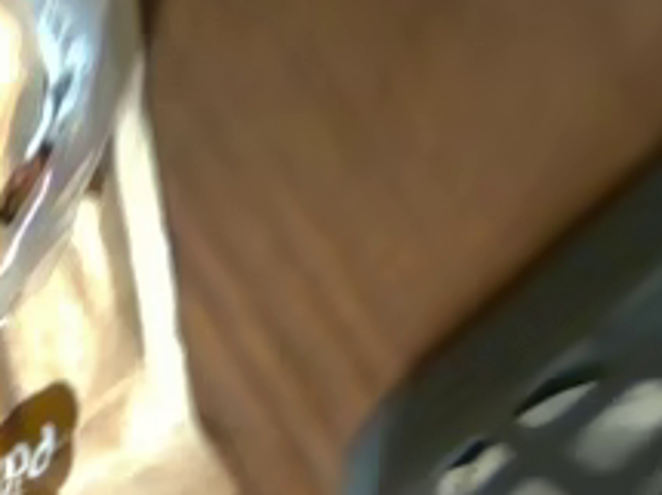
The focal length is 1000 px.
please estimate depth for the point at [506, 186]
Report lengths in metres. 0.310
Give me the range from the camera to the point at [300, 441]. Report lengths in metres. 0.307
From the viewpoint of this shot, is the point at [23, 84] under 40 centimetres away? yep
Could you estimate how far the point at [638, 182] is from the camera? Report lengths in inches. 12.8
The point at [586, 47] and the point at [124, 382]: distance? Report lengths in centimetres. 16.3
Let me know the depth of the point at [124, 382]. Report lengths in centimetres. 26.2
